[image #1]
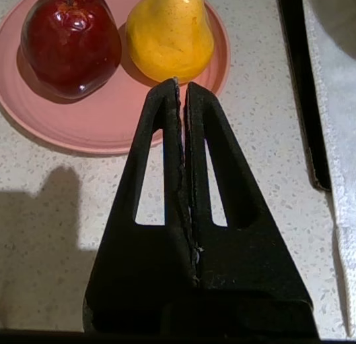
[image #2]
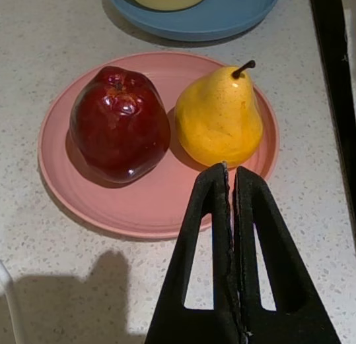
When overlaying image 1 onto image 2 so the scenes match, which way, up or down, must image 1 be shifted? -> Down
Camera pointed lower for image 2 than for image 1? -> No
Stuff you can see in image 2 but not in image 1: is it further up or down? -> Up
